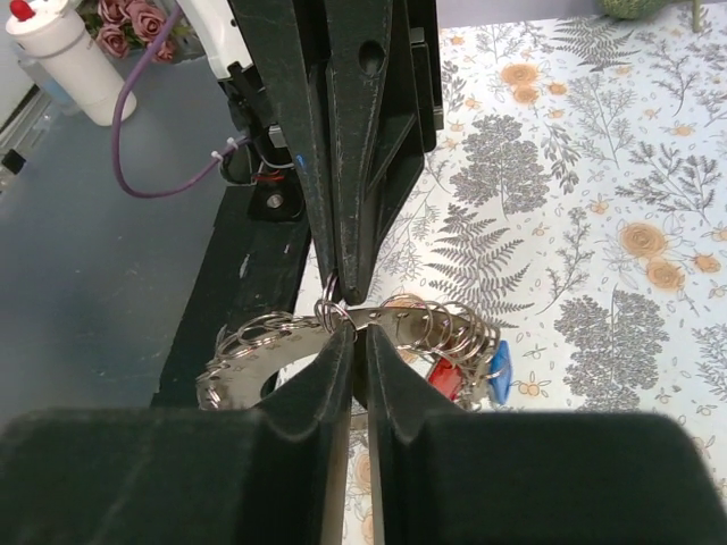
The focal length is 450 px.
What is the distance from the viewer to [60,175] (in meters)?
0.658

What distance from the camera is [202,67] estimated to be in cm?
73.1

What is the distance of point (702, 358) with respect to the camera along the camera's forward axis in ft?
1.188

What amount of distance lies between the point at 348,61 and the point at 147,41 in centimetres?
76.5

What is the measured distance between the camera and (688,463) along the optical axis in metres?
0.032

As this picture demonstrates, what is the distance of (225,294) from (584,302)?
36.1 cm

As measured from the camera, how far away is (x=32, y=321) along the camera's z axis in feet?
1.717

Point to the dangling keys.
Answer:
(448, 376)

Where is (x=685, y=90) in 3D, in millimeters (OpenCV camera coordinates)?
(371, -216, 509)

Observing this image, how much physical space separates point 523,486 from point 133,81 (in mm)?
484

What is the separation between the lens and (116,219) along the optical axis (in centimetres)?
58.4

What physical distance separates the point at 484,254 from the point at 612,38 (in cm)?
37.7

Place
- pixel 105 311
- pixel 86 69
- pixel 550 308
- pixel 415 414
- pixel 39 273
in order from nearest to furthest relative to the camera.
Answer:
pixel 415 414 → pixel 550 308 → pixel 105 311 → pixel 39 273 → pixel 86 69

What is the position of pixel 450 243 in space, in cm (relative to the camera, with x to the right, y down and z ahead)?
(9.0, -3.5, 46.4)

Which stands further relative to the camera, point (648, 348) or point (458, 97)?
point (458, 97)

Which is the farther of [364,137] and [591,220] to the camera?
[591,220]

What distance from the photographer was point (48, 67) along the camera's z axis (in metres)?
0.610

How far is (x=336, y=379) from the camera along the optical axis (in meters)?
0.096
